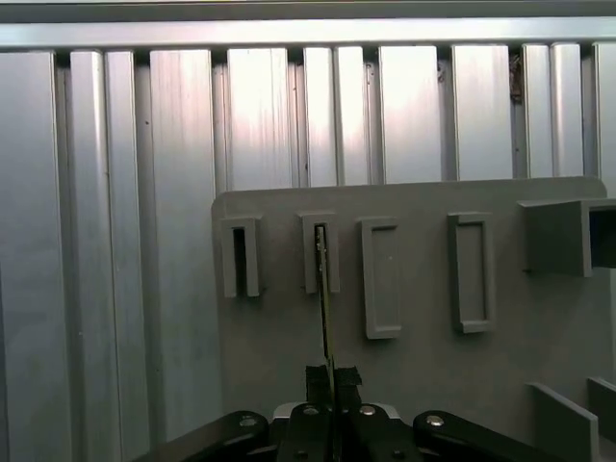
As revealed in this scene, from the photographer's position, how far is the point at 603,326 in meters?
0.199

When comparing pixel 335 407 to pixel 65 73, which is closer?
pixel 335 407

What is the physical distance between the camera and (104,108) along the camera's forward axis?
19.6 centimetres

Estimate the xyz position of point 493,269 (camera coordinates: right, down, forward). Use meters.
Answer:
(0.092, 0.016, 0.186)

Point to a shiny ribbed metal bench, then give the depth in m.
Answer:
(144,240), 0.197 m

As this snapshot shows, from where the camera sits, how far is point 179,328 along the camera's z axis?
0.644ft

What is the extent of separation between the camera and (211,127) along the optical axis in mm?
197

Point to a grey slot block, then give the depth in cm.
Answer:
[309, 252], 18.2 cm

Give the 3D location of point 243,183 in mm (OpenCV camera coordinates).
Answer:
(-33, -28, 198)

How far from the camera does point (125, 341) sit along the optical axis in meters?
0.196

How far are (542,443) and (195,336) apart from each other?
0.606 ft

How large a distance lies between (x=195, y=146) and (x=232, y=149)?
19mm

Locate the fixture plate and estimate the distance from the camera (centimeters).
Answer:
(414, 386), 19.5 centimeters

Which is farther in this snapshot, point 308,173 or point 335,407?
point 308,173

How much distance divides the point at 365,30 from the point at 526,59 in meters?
0.089

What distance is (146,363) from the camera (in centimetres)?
19.7

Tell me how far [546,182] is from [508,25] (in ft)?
0.285

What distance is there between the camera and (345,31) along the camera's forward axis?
19.9 centimetres

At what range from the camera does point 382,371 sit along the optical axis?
7.62 inches
